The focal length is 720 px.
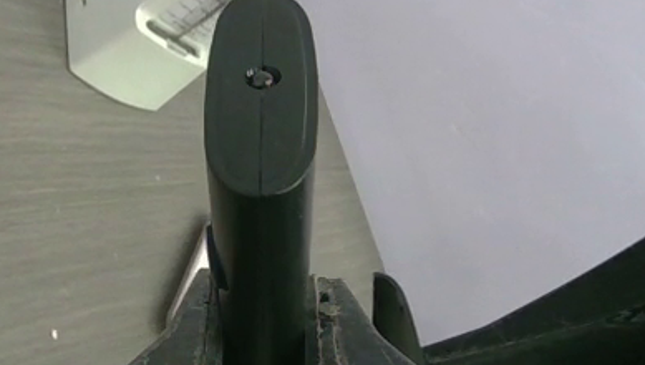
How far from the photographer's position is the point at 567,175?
82.2cm

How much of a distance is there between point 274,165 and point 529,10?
0.818 meters

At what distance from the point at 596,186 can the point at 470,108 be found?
0.169 metres

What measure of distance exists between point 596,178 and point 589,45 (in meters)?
0.148

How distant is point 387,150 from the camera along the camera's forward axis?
91.3cm

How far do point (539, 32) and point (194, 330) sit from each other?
2.634ft

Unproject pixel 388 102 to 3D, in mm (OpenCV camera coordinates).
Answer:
(83, -102, 915)

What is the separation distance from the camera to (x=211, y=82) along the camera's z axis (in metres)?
0.091

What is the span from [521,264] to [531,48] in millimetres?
250

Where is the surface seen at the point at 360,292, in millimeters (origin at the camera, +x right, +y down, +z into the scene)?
(42, 123, 803)

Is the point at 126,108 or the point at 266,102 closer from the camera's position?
the point at 266,102

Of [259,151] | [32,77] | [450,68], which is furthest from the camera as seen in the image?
[450,68]

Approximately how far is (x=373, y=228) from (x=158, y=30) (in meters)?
0.472

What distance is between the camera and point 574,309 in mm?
208

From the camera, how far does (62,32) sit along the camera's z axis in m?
0.527

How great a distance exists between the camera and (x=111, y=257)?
0.488 m

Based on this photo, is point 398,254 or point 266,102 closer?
point 266,102

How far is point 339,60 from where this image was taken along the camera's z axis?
0.943m

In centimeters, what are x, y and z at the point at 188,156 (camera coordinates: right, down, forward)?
(-11.6, -2.2, 60.9)

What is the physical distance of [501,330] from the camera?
0.684 ft

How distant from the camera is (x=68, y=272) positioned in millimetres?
451

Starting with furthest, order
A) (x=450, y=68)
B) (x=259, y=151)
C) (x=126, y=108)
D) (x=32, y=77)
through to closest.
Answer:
(x=450, y=68) > (x=126, y=108) > (x=32, y=77) > (x=259, y=151)

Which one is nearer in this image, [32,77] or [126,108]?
[32,77]
